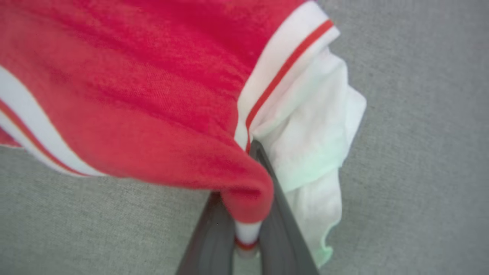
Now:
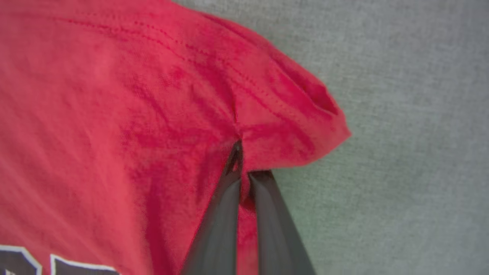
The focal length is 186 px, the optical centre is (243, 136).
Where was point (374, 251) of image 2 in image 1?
out of view
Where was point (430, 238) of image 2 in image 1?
out of view
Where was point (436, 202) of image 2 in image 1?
out of view
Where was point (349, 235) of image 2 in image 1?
out of view
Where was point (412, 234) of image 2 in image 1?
out of view
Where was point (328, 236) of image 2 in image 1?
out of view
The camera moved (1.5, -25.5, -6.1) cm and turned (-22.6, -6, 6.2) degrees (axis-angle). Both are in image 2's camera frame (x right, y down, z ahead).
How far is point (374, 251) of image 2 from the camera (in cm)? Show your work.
In image 1: out of view, so can't triangulate
Depth ≈ 11.1 cm
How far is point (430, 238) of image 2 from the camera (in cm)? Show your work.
In image 1: out of view, so can't triangulate
Depth ≈ 11.3 cm
